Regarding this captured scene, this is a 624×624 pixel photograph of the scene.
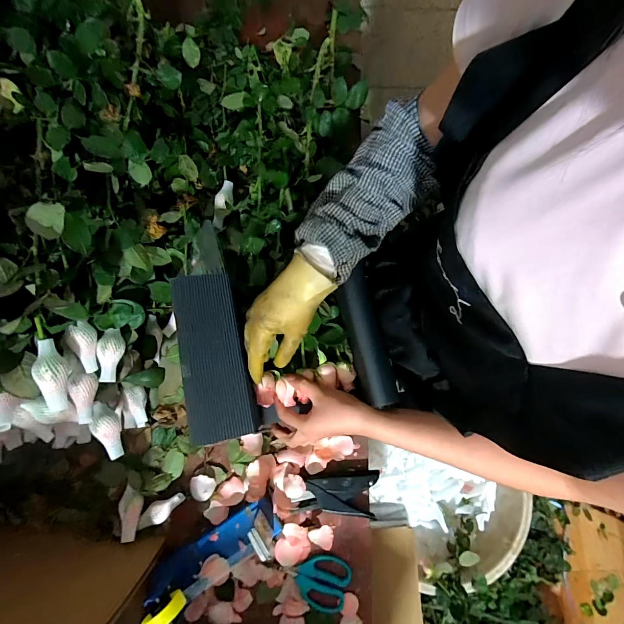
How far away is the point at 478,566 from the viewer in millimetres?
985

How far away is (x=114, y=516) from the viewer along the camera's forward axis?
525mm

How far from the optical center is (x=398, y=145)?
0.37 m

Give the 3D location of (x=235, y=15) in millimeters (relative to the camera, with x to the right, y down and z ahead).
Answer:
(-183, -713, 793)

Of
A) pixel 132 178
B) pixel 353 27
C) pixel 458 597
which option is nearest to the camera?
pixel 132 178

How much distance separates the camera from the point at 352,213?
1.275 feet

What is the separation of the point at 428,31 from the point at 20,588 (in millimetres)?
1547

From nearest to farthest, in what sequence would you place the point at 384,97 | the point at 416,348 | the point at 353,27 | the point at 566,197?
the point at 566,197
the point at 416,348
the point at 353,27
the point at 384,97

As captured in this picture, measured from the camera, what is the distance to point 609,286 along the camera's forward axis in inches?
7.37

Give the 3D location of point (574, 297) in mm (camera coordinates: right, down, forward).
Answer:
(161, -9, 202)

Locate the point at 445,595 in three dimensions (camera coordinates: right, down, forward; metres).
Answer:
(0.378, 0.803, 0.935)

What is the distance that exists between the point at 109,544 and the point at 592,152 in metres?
0.72

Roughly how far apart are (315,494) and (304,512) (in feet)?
0.11

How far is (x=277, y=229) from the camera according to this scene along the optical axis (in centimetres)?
52.0

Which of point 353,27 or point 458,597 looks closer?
point 353,27

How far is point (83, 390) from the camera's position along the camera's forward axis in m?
0.43

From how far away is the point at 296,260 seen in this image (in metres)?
0.40

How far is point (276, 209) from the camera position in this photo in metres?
0.54

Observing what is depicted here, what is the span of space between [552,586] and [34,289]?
1.89 m

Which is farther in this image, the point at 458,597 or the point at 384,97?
the point at 384,97

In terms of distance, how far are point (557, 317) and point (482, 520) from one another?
1.20m

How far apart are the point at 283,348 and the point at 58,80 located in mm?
507
